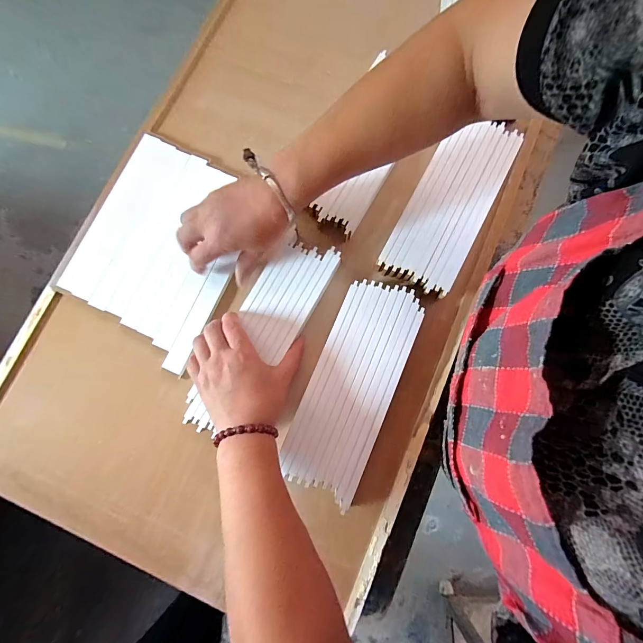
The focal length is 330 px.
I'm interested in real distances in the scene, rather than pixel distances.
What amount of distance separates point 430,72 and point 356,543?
18.35 inches

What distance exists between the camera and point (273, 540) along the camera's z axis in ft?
0.866

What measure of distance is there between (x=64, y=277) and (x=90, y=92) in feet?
5.292

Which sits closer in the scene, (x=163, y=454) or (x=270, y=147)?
(x=163, y=454)

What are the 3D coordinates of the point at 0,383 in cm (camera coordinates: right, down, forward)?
(-39.1, 7.6, 39.9)

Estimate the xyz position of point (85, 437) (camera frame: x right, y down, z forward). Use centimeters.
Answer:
(-28.8, 14.1, 40.0)

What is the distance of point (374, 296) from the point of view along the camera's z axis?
15.48 inches

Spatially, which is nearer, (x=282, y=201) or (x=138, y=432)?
(x=282, y=201)

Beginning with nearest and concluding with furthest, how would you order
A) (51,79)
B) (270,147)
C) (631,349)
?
(631,349) < (270,147) < (51,79)

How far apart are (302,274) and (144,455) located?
0.962 feet

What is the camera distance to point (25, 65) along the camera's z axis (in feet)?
5.330

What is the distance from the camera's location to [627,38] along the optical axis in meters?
0.160

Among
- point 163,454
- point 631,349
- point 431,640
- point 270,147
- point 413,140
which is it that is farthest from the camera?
point 431,640

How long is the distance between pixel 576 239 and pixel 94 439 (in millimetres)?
512

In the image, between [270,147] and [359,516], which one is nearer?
[359,516]

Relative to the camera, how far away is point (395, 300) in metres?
0.391

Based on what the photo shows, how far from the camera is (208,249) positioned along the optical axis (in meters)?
0.347

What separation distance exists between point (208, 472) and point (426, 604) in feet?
3.822

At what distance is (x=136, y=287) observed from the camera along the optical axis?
1.326 feet

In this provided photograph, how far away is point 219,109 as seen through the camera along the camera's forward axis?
0.466 metres

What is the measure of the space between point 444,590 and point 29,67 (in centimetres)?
284.4

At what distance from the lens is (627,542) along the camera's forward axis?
0.128 meters

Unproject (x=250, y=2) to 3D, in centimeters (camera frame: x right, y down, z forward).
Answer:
(-10.8, -48.6, 49.8)
